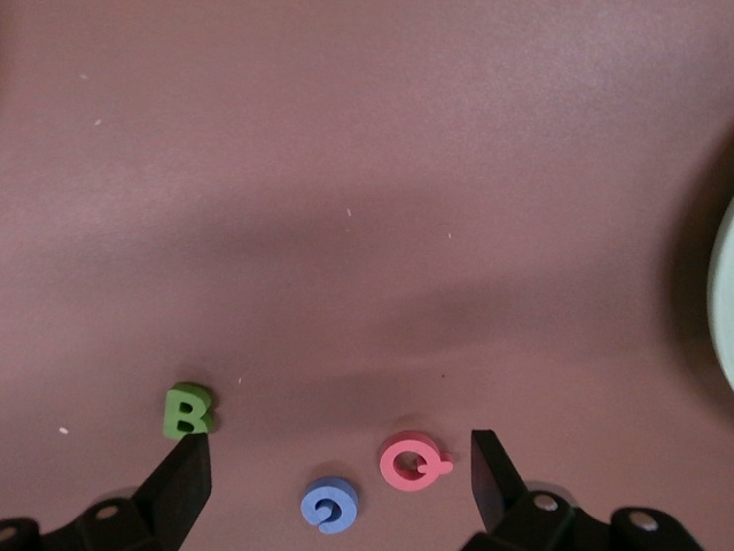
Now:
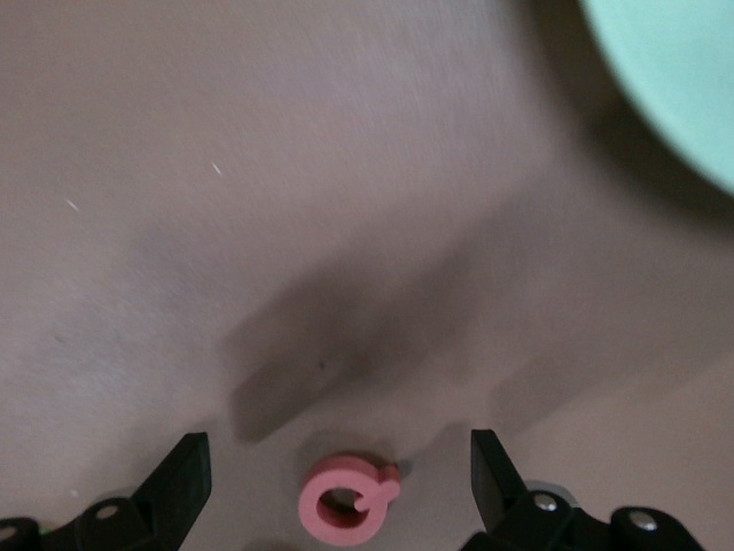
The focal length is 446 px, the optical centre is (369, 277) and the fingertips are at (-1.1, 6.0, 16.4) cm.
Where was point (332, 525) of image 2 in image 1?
[400, 476]
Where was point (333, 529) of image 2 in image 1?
[401, 479]
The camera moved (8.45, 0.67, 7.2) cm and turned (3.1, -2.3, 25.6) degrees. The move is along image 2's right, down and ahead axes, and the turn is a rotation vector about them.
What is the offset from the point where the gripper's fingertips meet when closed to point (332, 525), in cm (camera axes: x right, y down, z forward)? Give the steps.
In image 1: (400, 476)
Lens distortion: small
Without the rotation = (400, 476) rotated by (-3.1, 2.3, -25.6) degrees = (510, 468)
Disparity in x = 510 − 332 = 178 px
Pixels from centre = 510 − 369 = 141 px
Depth = (focal length × move right − pixels from centre × move ahead) / disparity = (446 × 8.45 − 141 × 7.2) / 178 = (3768.7 − 1015.2) / 178 = 2753.5 / 178 = 15.5 cm
Right of the camera = (x − centre x) × depth / focal length = (332 − 369) × 15.5 / 446 = -1.3 cm
Down from the camera = (y − centre y) × depth / focal length = (525 − 277) × 15.5 / 446 = 8.6 cm
Offset = (right, down, depth) − fingertips = (-1.3, 8.6, 15.5) − (-1.1, 6.0, 16.4) = (-0.2, 2.6, -0.9) cm
Would closing now pinch that exact spot? no
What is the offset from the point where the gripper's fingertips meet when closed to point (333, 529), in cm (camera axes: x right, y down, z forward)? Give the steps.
In image 1: (401, 479)
Lens distortion: small
Without the rotation = (401, 479) rotated by (-3.1, 2.3, -25.6) degrees = (512, 471)
Disparity in x = 512 − 333 = 179 px
Pixels from centre = 512 − 369 = 143 px
Depth = (focal length × move right − pixels from centre × move ahead) / disparity = (446 × 8.45 − 143 × 7.2) / 179 = (3768.7 − 1029.6) / 179 = 2739.1 / 179 = 15.3 cm
Right of the camera ≈ -1.3 cm
Down from the camera ≈ 8.8 cm
Offset = (right, down, depth) − fingertips = (-1.3, 8.8, 15.3) − (-1.1, 6.0, 16.4) = (-0.2, 2.8, -1.1) cm
Would closing now pinch that exact spot? no
